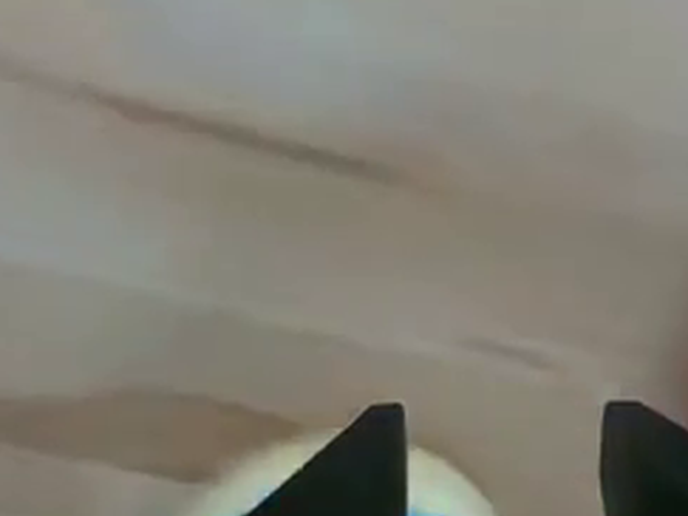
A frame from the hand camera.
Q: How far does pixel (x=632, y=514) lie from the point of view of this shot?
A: Around 0.092 meters.
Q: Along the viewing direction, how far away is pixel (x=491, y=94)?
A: Around 0.211 meters.
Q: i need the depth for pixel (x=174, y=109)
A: Around 0.216 meters.
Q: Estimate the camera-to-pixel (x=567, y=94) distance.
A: Around 0.210 meters.
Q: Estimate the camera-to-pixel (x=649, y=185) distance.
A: Around 0.214 meters.
